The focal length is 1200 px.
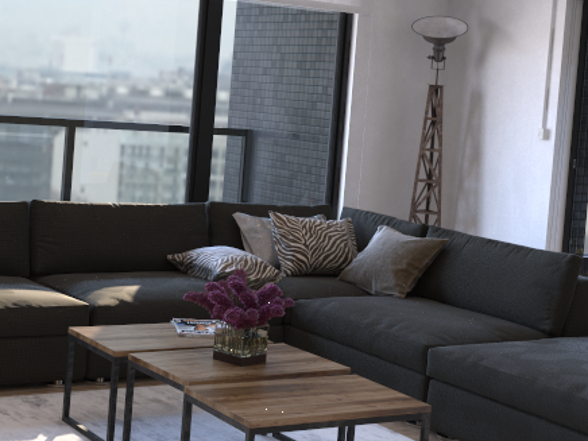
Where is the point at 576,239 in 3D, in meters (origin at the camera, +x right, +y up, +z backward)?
(1.61, -0.10, -6.88)

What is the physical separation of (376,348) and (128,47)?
91.8 inches

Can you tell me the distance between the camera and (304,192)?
7100 millimetres

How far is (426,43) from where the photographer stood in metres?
7.37

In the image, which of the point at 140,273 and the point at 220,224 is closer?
the point at 140,273

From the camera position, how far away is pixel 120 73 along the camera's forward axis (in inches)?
249

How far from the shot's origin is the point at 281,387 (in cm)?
380

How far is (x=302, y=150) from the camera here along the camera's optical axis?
705 cm

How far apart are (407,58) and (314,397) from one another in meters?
3.95

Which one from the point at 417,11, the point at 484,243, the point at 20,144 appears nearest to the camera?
the point at 484,243

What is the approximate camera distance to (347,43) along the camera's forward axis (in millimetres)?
7095

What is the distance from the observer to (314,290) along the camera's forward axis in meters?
5.69

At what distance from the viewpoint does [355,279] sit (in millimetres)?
5872

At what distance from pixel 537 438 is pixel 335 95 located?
10.9 ft

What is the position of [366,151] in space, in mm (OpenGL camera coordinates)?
(434, 416, -7213)

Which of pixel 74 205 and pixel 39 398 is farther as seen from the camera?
pixel 74 205

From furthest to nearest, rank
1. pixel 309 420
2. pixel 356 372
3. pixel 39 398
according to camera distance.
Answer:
pixel 356 372
pixel 39 398
pixel 309 420

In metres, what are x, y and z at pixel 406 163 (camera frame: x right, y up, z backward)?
(0.69, 0.35, -7.40)

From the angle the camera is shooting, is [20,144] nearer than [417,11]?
Yes

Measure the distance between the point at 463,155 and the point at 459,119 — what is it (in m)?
0.23

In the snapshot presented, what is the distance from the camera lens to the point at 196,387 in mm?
3711

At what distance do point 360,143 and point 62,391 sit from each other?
2.89 metres

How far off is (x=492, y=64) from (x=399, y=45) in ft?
1.89
